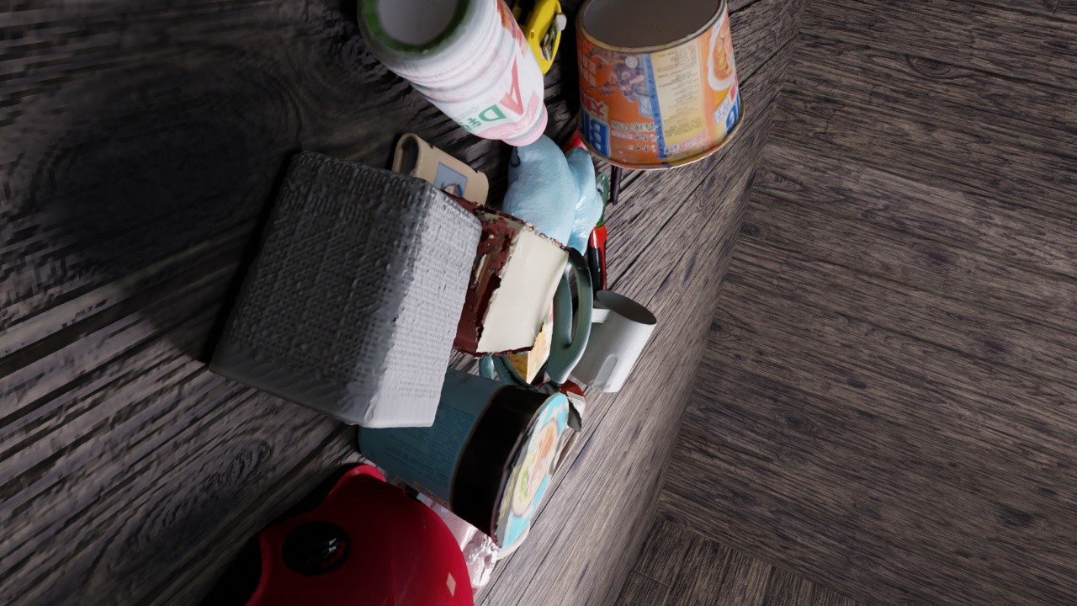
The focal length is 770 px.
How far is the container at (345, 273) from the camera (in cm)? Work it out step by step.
Edges: (406, 175), (317, 411)
True size across the view ≈ 12.6 cm
Apparent size = √((406 − 317)² + (411 − 175)²) = 252 px
Depth = focal length × true size / apparent size = 770 × 12.6 / 252 = 38.5 cm
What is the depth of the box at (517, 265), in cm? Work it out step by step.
Edges: (477, 203), (477, 357)
True size across the view ≈ 10.0 cm
Apparent size = 357 − 203 = 154 px
Depth = focal length × true size / apparent size = 770 × 10.0 / 154 = 50.0 cm
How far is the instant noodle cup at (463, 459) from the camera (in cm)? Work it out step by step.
Edges: (361, 427), (522, 534)
True size across the view ≈ 13.5 cm
Apparent size = √((522 − 361)² + (534 − 427)²) = 193 px
Depth = focal length × true size / apparent size = 770 × 13.5 / 193 = 53.9 cm
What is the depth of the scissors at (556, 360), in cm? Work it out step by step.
Edges: (573, 248), (490, 378)
True size across the view ≈ 12.4 cm
Apparent size = √((573 − 490)² + (378 − 248)²) = 154 px
Depth = focal length × true size / apparent size = 770 × 12.4 / 154 = 62.0 cm
